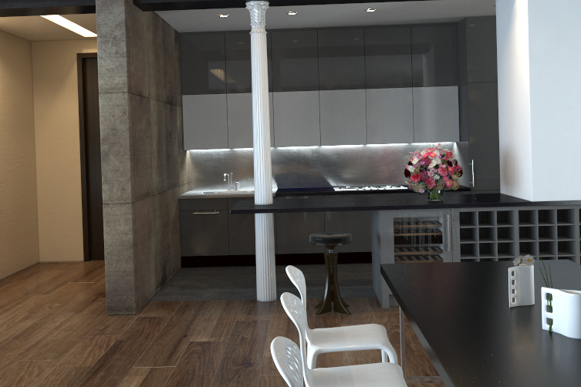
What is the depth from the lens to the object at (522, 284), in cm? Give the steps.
Edge pixels: (521, 254), (521, 306)
Physical span across the line of sight ~ 24.6 cm
Apparent span = 306 - 254 = 52 px
Focal length ~ 680 px
Depth = focal length * physical span / apparent span = 680 * 24.6 / 52 = 321.7 cm
